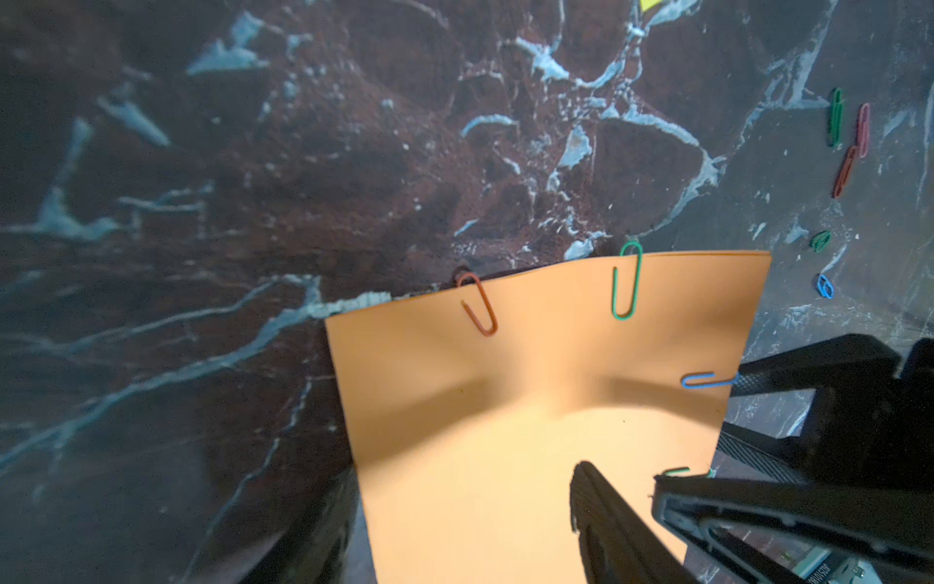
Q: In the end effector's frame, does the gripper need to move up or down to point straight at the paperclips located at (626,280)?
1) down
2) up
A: 2
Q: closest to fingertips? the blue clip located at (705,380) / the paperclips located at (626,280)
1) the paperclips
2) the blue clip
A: 1
